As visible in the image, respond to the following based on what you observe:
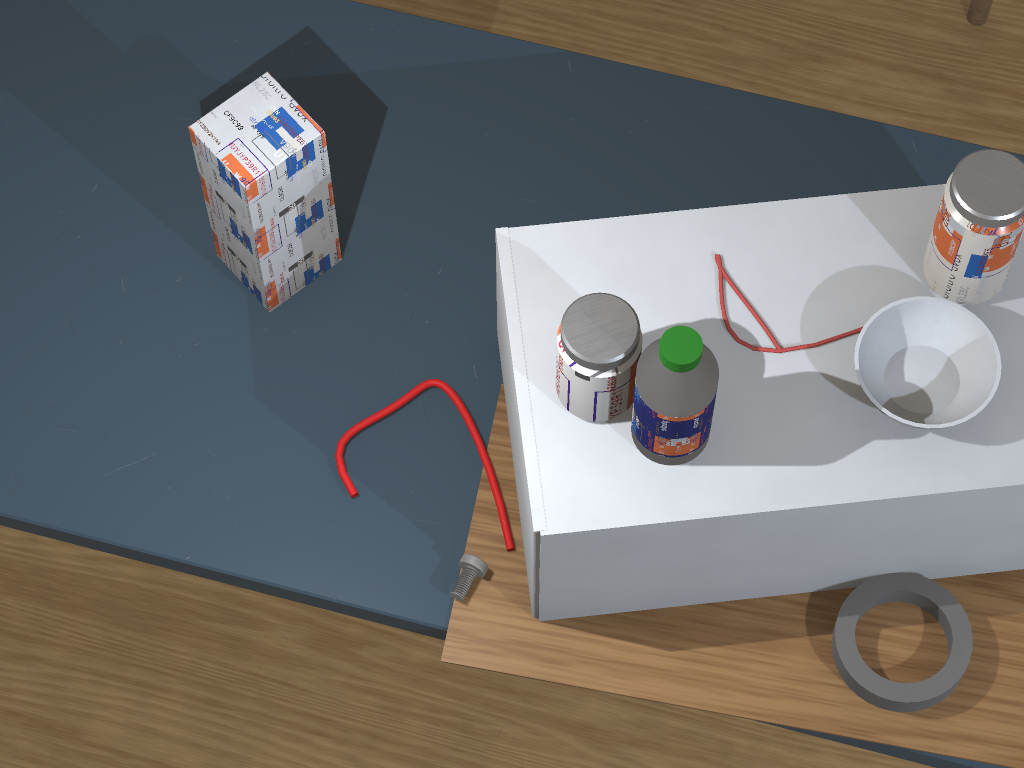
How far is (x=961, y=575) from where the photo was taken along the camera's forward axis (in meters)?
2.02

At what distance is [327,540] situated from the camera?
2039 millimetres

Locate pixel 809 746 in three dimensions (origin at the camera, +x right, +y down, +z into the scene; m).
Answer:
(0.344, 0.419, 2.939)

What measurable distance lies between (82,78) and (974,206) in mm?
833

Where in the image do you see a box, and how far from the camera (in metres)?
(267, 190), 1.966 metres

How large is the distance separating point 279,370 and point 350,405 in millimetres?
68

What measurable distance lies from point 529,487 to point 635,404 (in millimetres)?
103

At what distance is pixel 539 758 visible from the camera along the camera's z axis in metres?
2.93

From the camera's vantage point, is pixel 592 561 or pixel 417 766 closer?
pixel 592 561

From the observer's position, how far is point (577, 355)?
5.891 feet

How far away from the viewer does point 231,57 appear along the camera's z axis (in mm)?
2236

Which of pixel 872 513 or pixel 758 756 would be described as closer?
pixel 872 513

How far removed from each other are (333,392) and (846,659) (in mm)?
473

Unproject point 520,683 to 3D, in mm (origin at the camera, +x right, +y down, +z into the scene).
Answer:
(10, 350, 2973)

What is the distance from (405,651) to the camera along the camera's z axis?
299.0cm

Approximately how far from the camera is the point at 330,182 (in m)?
2.03

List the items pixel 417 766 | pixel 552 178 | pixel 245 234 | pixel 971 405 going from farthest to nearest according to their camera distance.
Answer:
pixel 417 766, pixel 552 178, pixel 245 234, pixel 971 405

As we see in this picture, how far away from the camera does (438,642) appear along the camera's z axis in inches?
117.90
